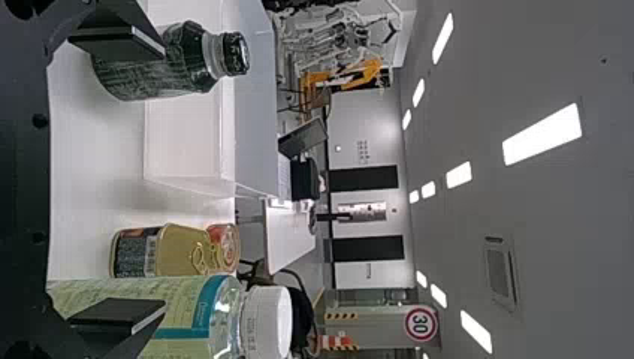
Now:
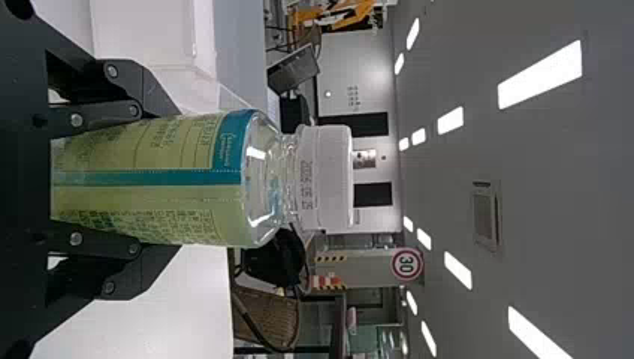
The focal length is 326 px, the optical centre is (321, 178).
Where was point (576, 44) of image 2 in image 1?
[572, 106]
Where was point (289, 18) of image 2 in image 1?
[301, 81]
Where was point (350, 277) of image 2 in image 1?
[362, 337]
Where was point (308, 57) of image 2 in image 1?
[317, 128]
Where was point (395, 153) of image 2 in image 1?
[405, 206]
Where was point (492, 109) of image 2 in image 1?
[498, 165]
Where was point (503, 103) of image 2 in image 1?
[508, 160]
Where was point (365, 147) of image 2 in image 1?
[375, 199]
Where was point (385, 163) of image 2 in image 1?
[395, 216]
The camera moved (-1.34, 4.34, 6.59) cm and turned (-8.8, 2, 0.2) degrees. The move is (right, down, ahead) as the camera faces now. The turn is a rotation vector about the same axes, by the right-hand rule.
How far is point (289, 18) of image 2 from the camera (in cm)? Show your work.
Match in image 1: (301, 81)
Lens distortion: small
Corrected for the turn = (301, 81) rotated by (8.8, -2, -0.2) degrees = (288, 23)
Shift in y = 23 - 18 = 5 px, too small to triangulate
Estimated depth: about 485.1 cm
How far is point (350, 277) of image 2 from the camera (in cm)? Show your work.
Match in image 1: (362, 337)
Lens distortion: small
Corrected for the turn = (362, 337) rotated by (8.8, -2, -0.2) degrees = (349, 278)
Shift in x = 349 - 350 = -1 px, too small to triangulate
Estimated depth: about 496.6 cm
